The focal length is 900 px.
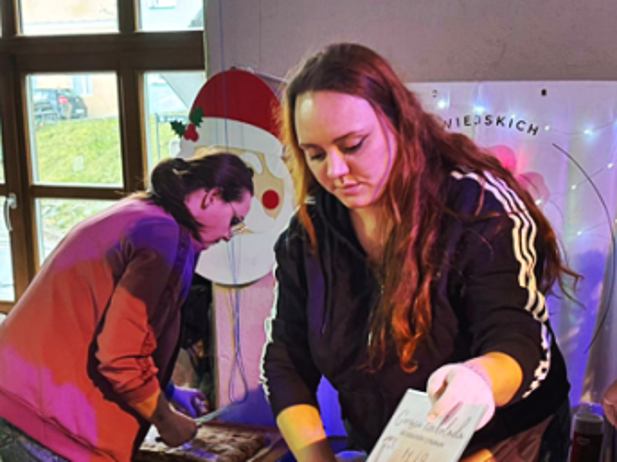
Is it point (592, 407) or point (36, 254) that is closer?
point (592, 407)

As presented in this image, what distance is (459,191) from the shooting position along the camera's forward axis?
6.80 ft

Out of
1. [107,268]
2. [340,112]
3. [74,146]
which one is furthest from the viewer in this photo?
[74,146]

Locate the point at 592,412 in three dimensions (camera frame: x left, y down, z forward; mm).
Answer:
(-768, 490, 2353)

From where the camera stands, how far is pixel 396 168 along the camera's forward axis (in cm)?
207

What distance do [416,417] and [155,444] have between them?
1.58 meters

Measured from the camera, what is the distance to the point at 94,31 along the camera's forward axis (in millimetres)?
3982

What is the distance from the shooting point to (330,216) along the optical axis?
2152 mm

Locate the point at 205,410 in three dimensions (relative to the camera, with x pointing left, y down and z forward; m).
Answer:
(0.36, 0.63, 3.11)

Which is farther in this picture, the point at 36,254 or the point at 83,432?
the point at 36,254

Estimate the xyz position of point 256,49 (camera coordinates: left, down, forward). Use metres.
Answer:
(0.16, -0.56, 2.87)

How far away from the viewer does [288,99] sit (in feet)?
7.07

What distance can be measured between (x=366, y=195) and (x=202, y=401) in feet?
4.40

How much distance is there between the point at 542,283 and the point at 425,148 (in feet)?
1.51

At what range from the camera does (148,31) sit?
385cm

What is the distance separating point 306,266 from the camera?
7.27ft

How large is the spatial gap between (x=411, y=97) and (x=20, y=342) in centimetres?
152

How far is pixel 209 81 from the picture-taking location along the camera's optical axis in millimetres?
2938

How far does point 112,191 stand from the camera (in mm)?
3996

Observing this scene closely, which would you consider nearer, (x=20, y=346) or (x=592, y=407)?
(x=592, y=407)

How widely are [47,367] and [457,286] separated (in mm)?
1455

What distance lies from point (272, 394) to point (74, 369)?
920 mm

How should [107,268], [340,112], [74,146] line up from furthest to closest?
[74,146]
[107,268]
[340,112]
